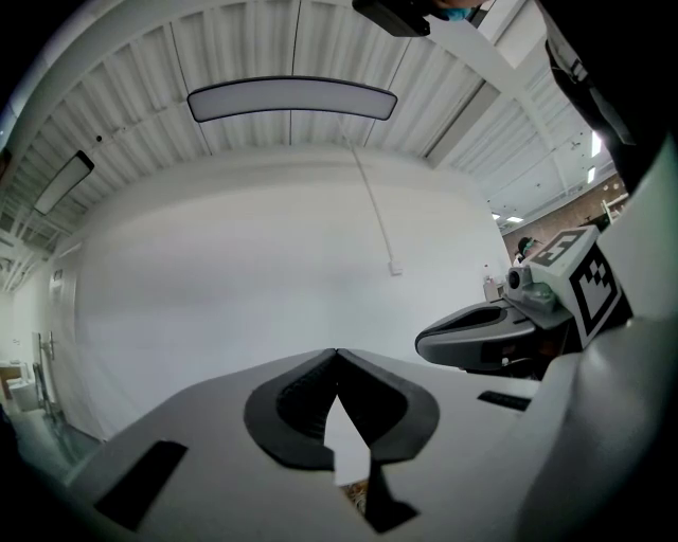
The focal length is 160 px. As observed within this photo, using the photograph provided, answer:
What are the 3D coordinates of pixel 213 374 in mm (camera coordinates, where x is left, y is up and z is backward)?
(685, -572, -657)

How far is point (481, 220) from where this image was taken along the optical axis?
1.416 m

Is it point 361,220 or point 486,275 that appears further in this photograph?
point 486,275

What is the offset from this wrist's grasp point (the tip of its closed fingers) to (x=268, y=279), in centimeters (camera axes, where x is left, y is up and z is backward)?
(39.0, 0.2, -73.1)

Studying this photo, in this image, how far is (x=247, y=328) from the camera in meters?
0.758

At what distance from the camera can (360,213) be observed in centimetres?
106.2

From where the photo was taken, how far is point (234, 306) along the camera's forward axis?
30.36 inches

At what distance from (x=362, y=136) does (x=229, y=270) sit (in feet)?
5.005

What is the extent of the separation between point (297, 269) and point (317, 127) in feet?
3.869

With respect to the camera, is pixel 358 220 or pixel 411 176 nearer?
pixel 358 220

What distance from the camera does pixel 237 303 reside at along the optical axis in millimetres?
779

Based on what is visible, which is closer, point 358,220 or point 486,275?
point 358,220

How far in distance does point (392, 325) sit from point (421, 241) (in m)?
0.653

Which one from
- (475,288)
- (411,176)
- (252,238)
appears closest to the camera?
(252,238)

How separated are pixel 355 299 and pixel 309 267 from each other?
0.318m

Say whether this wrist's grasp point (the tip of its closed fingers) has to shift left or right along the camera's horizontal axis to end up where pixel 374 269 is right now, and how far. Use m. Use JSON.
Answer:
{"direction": "right", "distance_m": 0.218}

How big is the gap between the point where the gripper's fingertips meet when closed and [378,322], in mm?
858

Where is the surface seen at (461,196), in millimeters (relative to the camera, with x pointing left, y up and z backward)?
(-1377, 833, -1433)

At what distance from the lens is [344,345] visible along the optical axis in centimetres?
83.0

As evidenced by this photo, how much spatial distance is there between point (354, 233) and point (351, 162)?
2.252 feet

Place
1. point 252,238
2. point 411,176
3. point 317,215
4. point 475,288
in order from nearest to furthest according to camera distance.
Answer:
point 252,238 → point 317,215 → point 475,288 → point 411,176

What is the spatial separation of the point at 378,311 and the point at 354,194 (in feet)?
2.728

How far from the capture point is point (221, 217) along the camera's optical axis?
86.9cm

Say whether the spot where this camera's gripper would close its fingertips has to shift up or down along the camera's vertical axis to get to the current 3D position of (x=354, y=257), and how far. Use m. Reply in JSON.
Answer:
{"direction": "up", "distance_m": 0.133}

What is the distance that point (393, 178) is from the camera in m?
1.233

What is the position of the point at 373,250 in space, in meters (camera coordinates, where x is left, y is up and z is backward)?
(-0.228, 0.131, -1.008)

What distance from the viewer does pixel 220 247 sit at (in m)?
0.828
